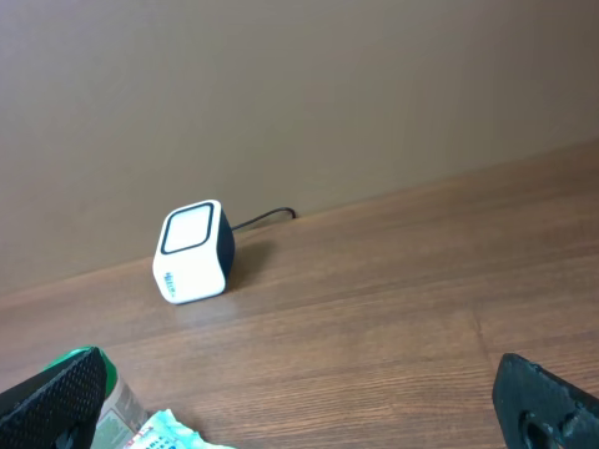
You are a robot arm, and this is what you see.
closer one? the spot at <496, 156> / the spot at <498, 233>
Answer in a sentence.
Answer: The spot at <498, 233> is closer to the camera.
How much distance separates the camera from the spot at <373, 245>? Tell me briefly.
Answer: 50.0cm or so.
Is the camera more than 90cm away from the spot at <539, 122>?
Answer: nope
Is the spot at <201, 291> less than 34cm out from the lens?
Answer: nope
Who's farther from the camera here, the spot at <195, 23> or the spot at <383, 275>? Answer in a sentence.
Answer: It's the spot at <195, 23>.
